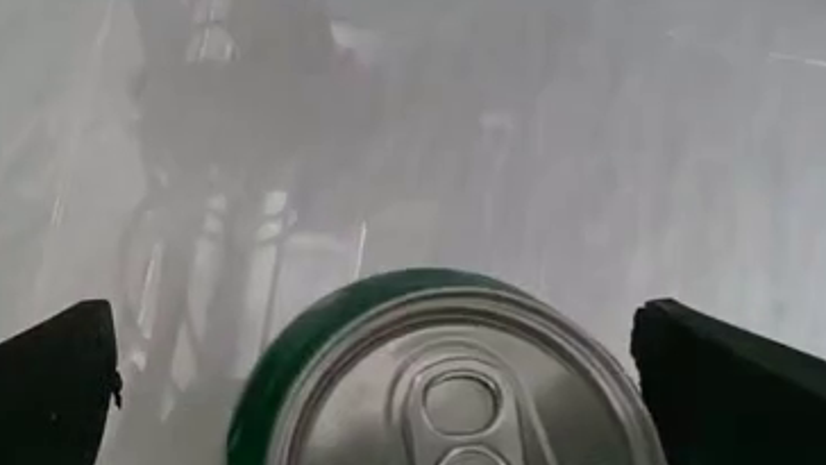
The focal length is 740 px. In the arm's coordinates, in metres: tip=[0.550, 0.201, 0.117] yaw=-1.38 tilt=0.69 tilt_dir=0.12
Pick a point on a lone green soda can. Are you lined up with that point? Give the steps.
Lone green soda can: pixel (445, 454)
Spot straight below the gripper: (378, 334)
Offset right in the picture ≈ 0.010 m
Offset up in the picture ≈ -0.018 m
Picture right, in the arm's axes = (cos(yaw), sin(yaw)) = (cos(-1.38), sin(-1.38)) = (0.190, -0.982)
Picture up, in the arm's axes = (-sin(yaw), cos(yaw)) = (0.982, 0.190)
Move = offset right × picture right + offset up × picture up = 0.010 × (0.190, -0.982) + (-0.018) × (0.982, 0.190) = (-0.016, -0.013) m
Goal = tip + move = (0.550, 0.201) + (-0.016, -0.013) = (0.534, 0.188) m
Length of the move = √((-0.016)² + (-0.013)²) = 0.021 m
Lined up (within 0.02 m)? 0.021 ≥ 0.02, so no
